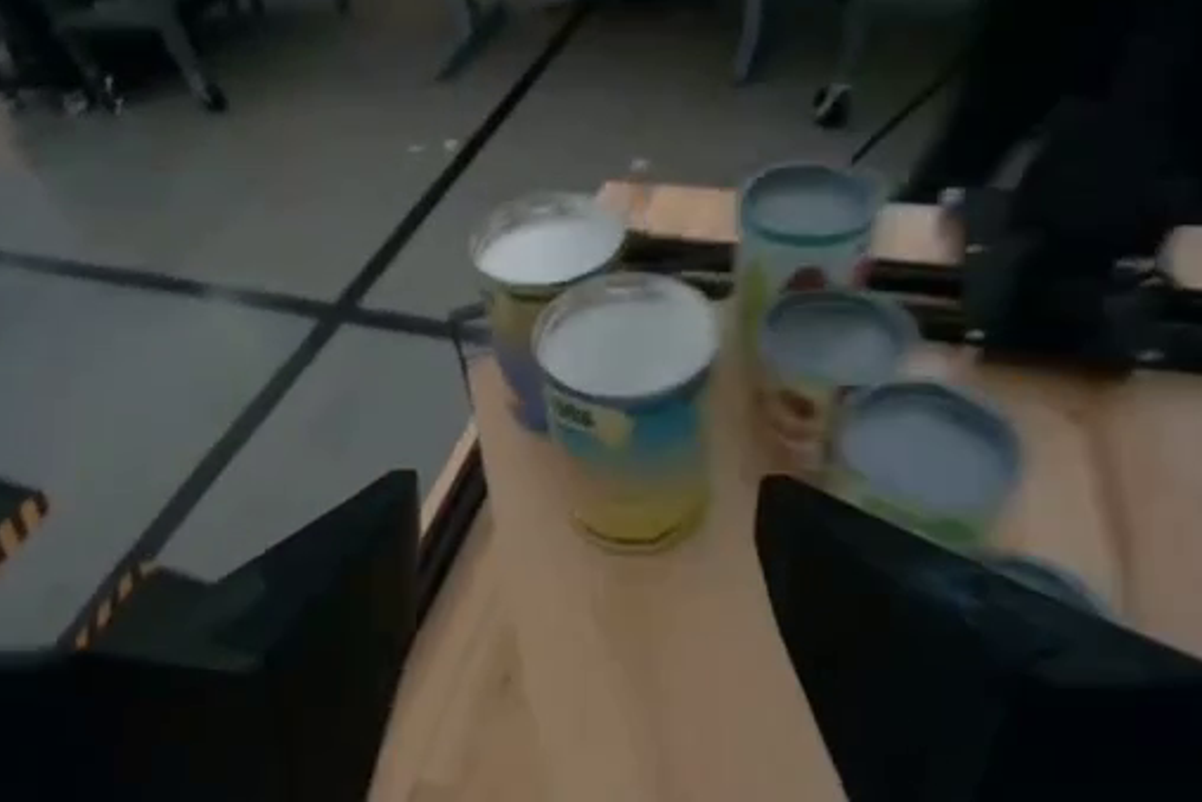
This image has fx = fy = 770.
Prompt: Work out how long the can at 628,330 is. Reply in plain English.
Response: Tip to tip, the can at 628,330 measures about 0.114 metres.

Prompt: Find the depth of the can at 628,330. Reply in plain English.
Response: The distance from the camera to the can at 628,330 comes out to 0.286 metres.

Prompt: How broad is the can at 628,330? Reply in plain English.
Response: The can at 628,330 is roughly 0.055 metres across.

